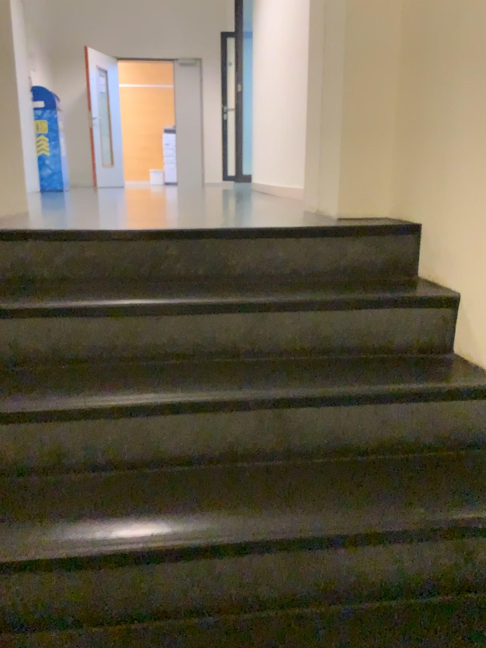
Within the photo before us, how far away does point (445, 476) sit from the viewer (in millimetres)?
1238

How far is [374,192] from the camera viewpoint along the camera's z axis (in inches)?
76.2

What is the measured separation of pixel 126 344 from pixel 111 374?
9 cm

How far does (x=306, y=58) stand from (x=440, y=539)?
10.3ft

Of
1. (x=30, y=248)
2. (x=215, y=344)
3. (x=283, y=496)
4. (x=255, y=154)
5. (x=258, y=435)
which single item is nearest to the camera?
(x=283, y=496)

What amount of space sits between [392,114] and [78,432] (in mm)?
1438

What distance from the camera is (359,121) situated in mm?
1938

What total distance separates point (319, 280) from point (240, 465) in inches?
27.0

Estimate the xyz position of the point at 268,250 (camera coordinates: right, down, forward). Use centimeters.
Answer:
(8, -21, 172)

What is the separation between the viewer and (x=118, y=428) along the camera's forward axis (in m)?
1.21

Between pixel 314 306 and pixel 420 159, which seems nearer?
pixel 314 306

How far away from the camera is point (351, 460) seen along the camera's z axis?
50.4 inches

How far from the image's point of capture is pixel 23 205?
2.23 meters

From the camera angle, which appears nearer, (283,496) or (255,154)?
(283,496)

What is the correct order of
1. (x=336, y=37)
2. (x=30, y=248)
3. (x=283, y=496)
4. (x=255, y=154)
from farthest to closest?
1. (x=255, y=154)
2. (x=336, y=37)
3. (x=30, y=248)
4. (x=283, y=496)

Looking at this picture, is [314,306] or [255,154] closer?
[314,306]

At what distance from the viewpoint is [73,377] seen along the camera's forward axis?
1.37 m

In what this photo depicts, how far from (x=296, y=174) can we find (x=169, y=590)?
334cm

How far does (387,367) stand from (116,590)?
0.87 m

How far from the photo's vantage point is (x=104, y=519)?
1060 millimetres

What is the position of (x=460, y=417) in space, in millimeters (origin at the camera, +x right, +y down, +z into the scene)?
(522, 241, 1298)

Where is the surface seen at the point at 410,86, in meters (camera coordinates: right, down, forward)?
(0.54, -0.74, 1.73)

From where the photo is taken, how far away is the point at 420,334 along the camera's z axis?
1.52 meters
